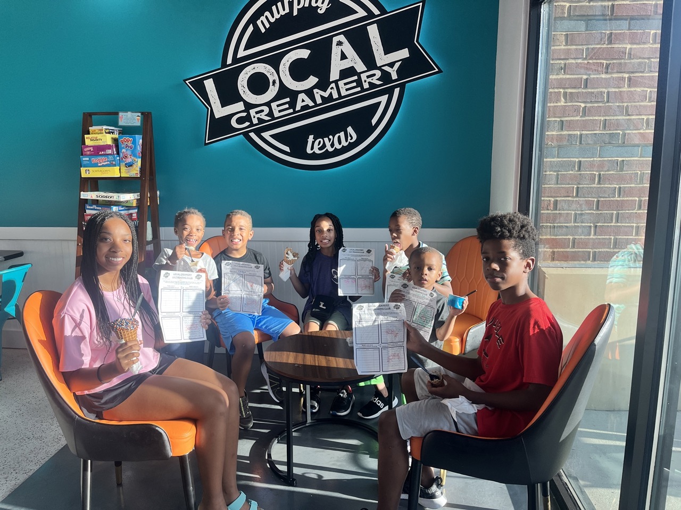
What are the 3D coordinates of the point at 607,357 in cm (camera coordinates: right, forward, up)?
(99, 186, -38)

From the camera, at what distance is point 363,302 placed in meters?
3.76

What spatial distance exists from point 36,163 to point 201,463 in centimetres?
313

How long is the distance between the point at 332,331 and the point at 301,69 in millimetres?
1971

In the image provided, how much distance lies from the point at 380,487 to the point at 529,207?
1944 mm

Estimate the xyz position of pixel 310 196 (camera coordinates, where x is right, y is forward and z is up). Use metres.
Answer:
(-0.22, 3.75, 0.43)

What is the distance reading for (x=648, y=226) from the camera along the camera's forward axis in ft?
4.79

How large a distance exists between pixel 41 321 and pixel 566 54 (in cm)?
262

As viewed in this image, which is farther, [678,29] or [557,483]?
[557,483]

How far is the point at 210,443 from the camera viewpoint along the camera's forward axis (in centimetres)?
188

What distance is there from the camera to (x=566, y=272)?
7.88 ft

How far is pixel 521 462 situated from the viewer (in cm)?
155

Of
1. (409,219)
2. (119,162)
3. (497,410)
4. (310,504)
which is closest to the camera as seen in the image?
(497,410)

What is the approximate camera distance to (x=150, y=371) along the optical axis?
80.7 inches

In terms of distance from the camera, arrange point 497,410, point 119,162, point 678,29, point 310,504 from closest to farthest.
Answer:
point 678,29
point 497,410
point 310,504
point 119,162

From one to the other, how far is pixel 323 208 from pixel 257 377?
1.31 m

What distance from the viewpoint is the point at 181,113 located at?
12.3 feet

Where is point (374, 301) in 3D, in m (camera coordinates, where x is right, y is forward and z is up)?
(0.26, 3.84, -0.36)

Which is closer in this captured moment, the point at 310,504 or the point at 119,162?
the point at 310,504

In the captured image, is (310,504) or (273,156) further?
(273,156)

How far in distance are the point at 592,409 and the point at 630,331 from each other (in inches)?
17.4

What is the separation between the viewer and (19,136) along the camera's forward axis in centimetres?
389

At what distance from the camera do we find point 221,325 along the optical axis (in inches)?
116
